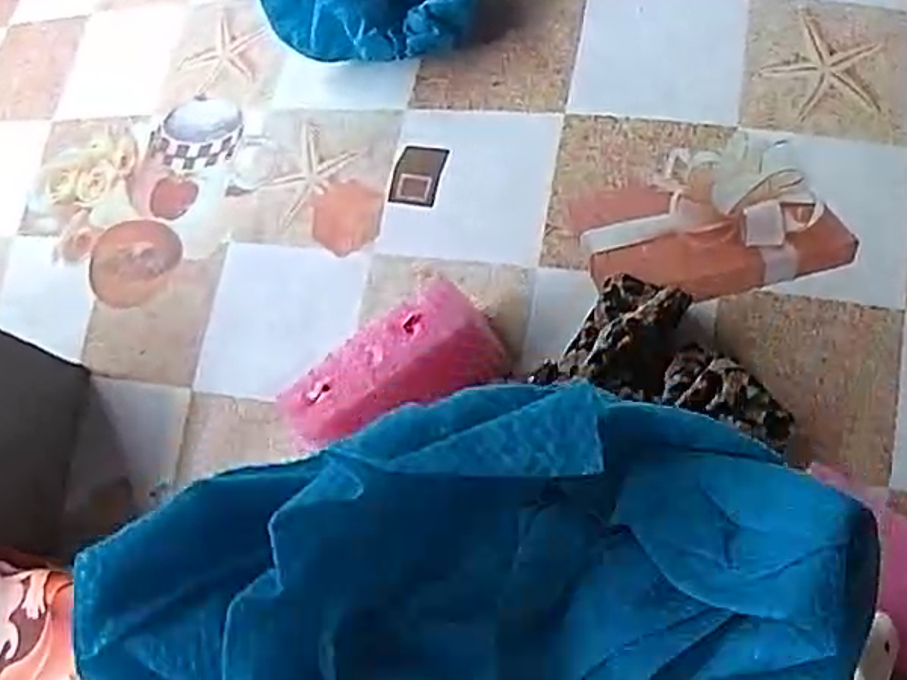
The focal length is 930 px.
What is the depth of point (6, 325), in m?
0.387
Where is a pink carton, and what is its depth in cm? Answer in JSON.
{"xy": [425, 349], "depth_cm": 28.8}
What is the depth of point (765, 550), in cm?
8.5
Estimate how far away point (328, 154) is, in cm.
36.1
